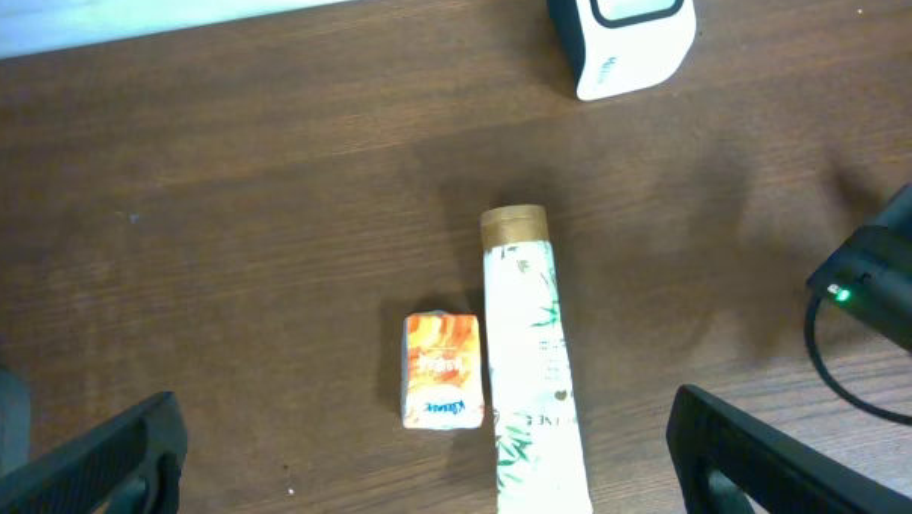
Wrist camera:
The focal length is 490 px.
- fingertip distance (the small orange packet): 0.25 meters
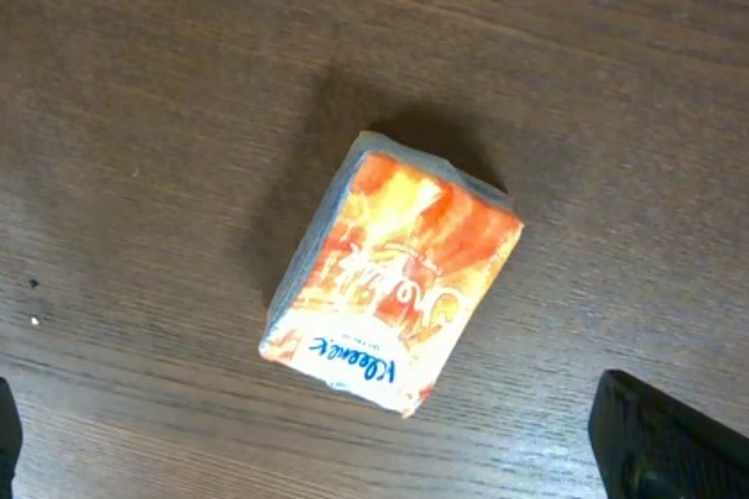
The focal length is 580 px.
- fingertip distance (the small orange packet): 0.08 meters
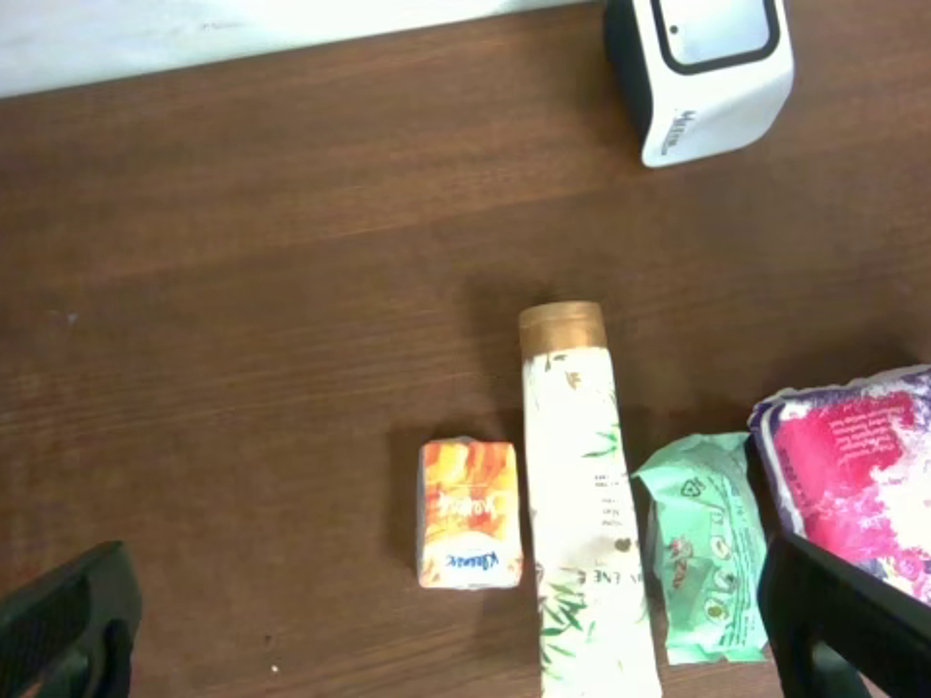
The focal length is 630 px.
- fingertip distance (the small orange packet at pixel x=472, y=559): 0.25 meters
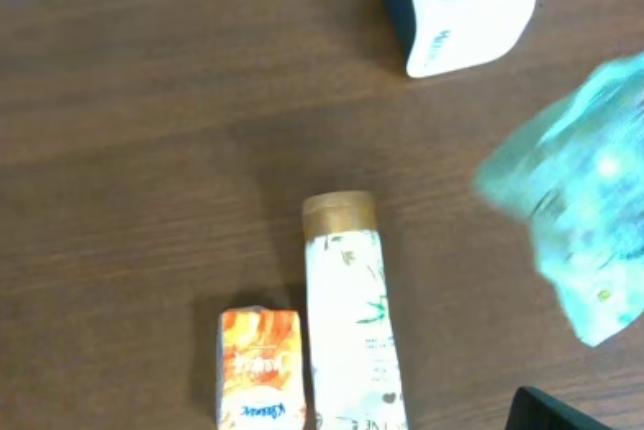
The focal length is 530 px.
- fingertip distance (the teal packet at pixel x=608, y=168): 0.17 meters
